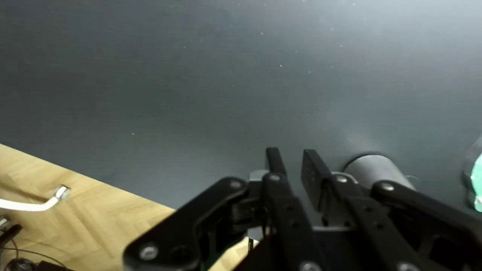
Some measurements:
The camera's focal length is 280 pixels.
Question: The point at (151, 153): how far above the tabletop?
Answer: It's 0.000 metres up.

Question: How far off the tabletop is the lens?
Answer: The camera is at 0.439 metres.

